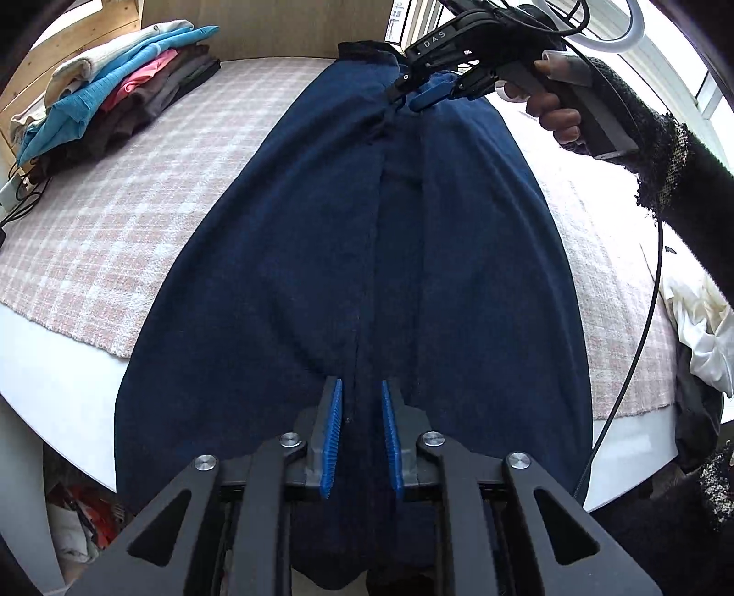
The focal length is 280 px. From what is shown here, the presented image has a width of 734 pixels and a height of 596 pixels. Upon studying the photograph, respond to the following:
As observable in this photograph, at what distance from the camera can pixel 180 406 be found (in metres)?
0.116

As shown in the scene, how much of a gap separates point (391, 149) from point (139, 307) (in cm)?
23.2

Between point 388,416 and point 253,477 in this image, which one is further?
point 388,416

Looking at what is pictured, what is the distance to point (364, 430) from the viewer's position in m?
0.122

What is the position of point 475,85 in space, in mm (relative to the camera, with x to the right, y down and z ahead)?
(106, -211, 185)

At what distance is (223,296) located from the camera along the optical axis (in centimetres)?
14.3

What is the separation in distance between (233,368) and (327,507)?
82 millimetres

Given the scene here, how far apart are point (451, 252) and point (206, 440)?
17.6 cm

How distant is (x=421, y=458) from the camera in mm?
76

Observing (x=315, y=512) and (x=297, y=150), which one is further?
(x=297, y=150)

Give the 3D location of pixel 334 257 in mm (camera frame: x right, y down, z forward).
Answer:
(-16, -31, 162)

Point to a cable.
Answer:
(648, 324)

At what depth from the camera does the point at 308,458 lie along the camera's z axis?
76mm

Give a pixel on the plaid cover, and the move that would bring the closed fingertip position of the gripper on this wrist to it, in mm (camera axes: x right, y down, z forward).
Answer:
(138,220), offset (-193, -112, 47)

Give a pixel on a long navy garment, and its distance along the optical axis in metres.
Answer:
[367, 257], 0.164 metres

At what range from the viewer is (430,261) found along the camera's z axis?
166 millimetres

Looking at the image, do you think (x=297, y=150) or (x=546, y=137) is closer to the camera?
(x=297, y=150)

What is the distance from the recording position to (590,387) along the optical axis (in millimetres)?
138

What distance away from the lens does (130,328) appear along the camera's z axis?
5.52 inches

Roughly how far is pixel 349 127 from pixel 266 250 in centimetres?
14.9
